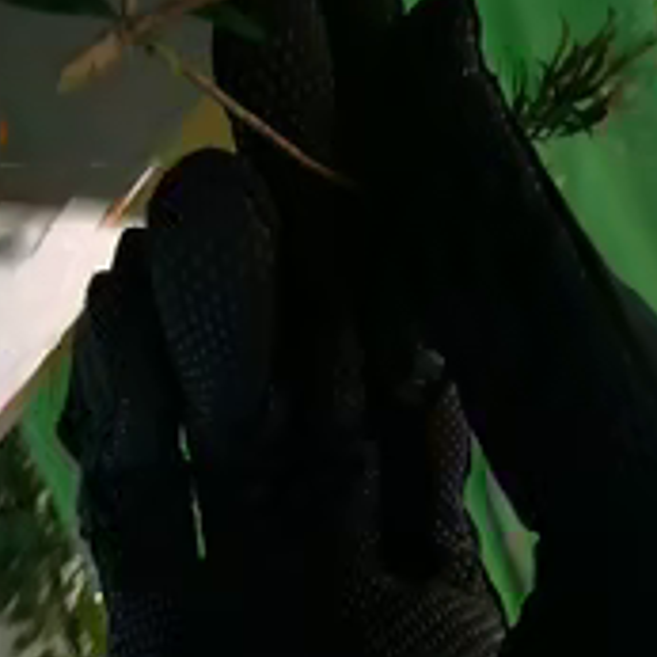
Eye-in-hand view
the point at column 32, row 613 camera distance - 7.8 feet
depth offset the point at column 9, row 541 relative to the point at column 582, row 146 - 3.7 feet
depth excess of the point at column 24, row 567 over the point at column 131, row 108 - 6.9 feet
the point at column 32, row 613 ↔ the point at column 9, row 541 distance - 0.9 feet
